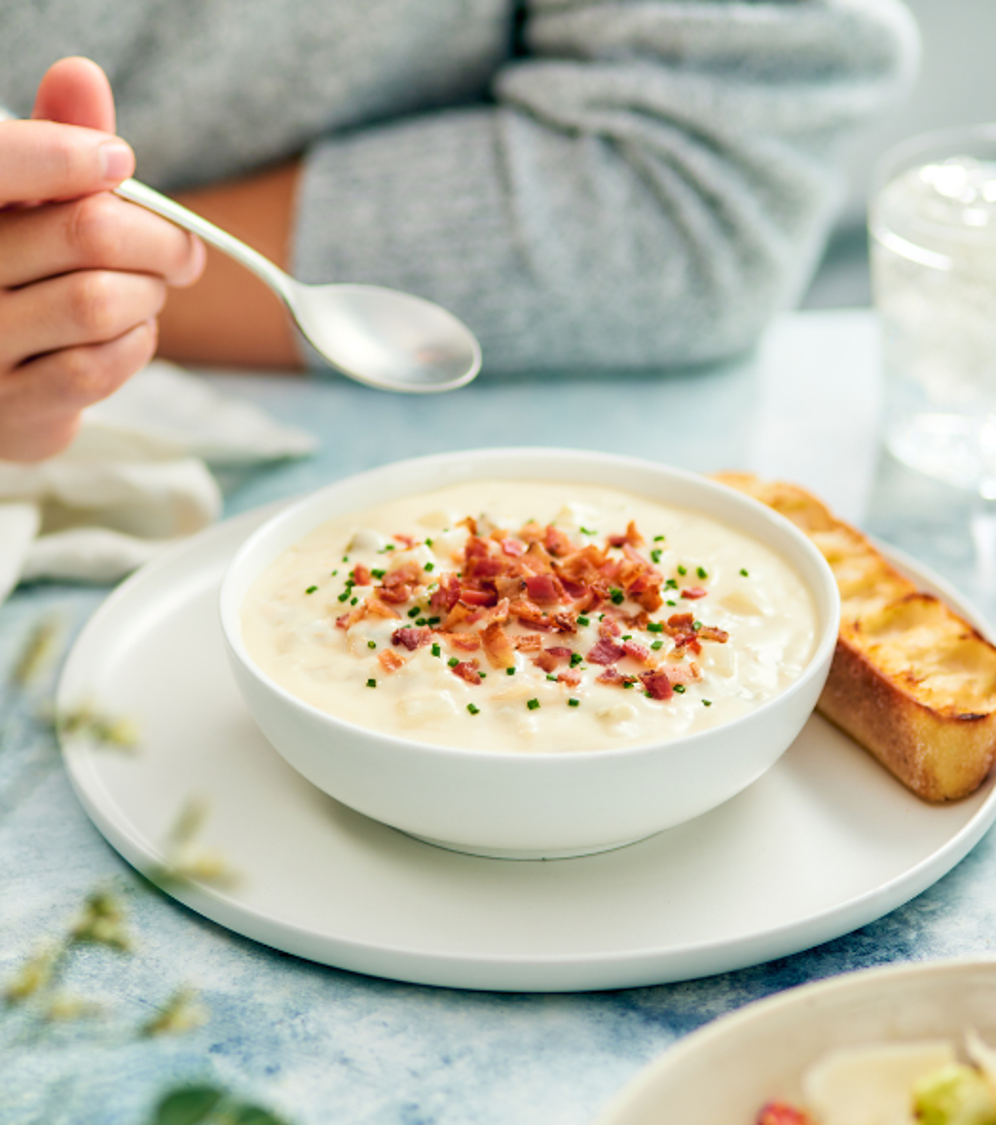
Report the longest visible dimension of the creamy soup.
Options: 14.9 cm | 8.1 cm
14.9 cm
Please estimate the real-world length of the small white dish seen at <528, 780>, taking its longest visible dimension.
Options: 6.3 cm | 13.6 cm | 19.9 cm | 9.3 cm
13.6 cm
